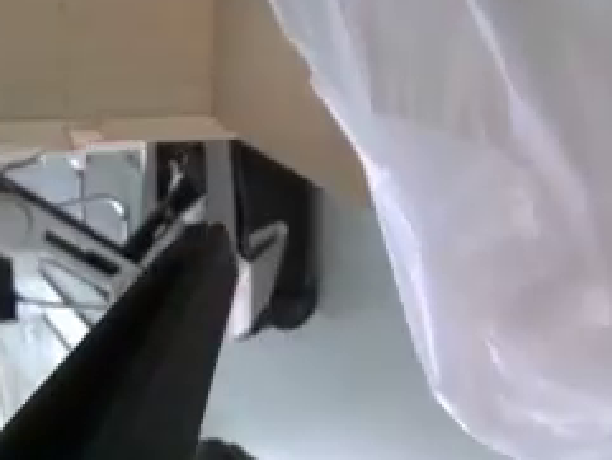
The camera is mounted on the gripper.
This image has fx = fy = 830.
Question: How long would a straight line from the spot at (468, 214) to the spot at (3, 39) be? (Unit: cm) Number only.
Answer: 45.3

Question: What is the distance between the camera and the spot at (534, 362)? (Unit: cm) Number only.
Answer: 26.6

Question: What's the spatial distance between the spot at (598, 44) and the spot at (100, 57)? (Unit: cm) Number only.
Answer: 44.9

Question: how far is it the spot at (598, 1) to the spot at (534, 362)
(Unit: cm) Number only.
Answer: 12.1

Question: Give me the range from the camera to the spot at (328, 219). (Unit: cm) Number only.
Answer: 185.9

